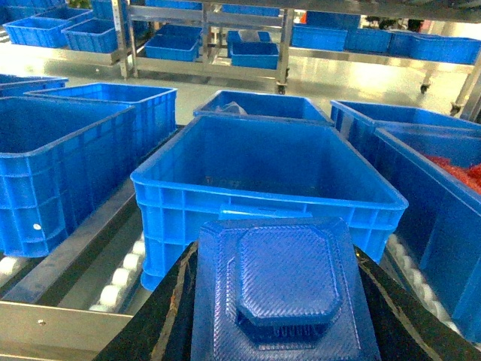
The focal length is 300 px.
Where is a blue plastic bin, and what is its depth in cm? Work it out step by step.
Position in the image: (279, 292)
Opposite edges: (195, 289), (362, 289)
Apparent span = 362 - 195 = 167 px
Real span ≈ 4.1 cm
Distance from the camera = focal length × real span / apparent span = 300 × 4.1 / 167 = 7.4 cm
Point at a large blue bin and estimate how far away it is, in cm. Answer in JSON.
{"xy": [176, 193], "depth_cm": 34.0}
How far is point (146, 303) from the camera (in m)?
0.066
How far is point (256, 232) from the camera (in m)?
0.078
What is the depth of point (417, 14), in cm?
94.8
